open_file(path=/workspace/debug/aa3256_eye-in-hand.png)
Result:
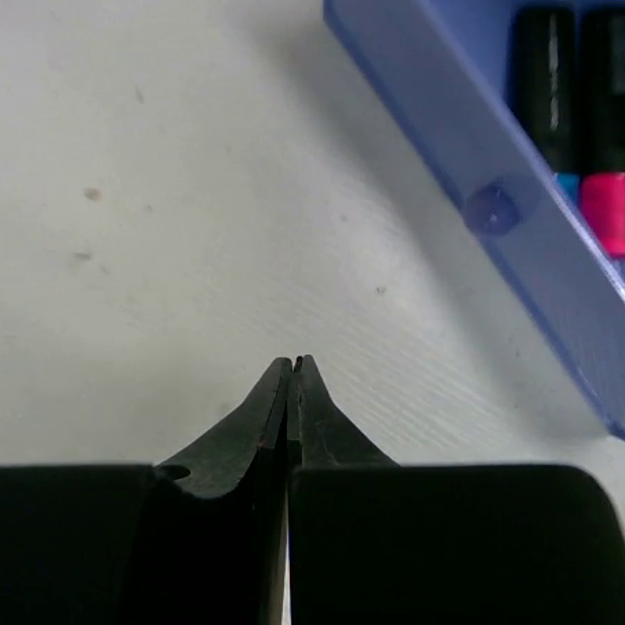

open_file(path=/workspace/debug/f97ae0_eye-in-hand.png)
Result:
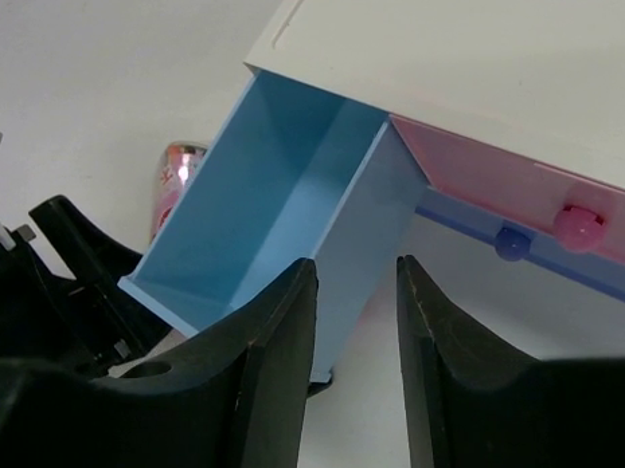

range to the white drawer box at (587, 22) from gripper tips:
0.121 metres
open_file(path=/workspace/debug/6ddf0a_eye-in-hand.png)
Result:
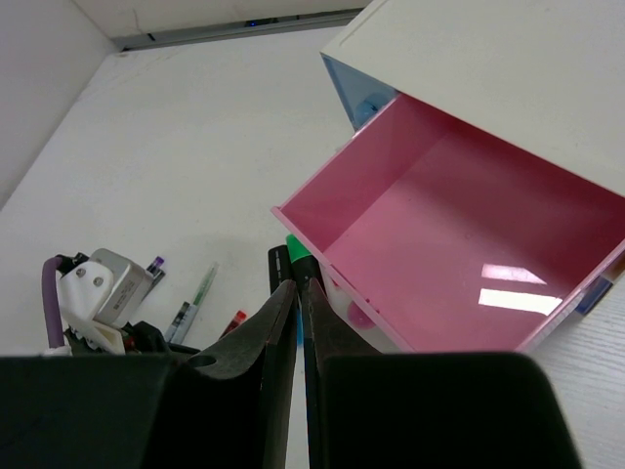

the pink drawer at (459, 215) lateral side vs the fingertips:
Right
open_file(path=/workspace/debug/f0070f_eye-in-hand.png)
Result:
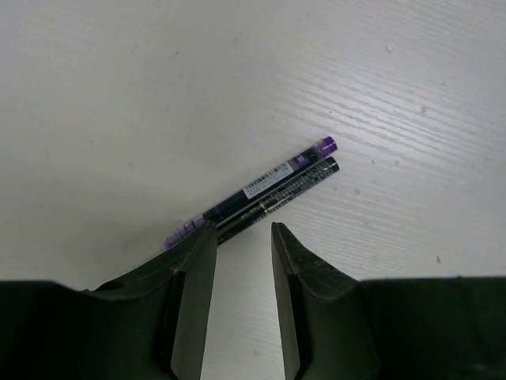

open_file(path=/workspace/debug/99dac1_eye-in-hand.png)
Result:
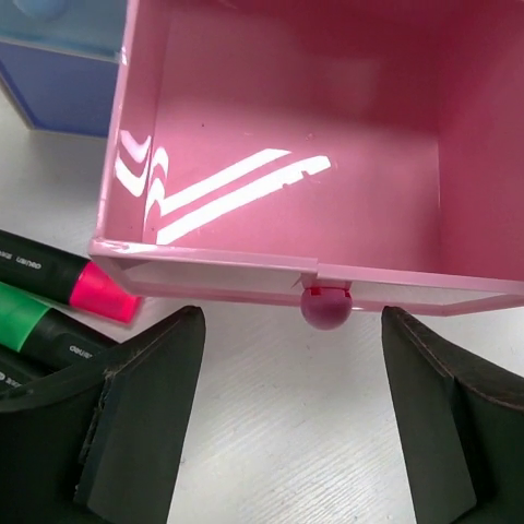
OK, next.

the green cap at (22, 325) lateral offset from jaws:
0.140 metres left
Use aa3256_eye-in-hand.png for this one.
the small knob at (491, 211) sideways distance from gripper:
0.068 metres right
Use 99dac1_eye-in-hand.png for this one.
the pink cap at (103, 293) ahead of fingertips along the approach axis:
0.053 metres
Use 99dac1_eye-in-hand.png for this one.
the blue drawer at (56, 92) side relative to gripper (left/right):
Left
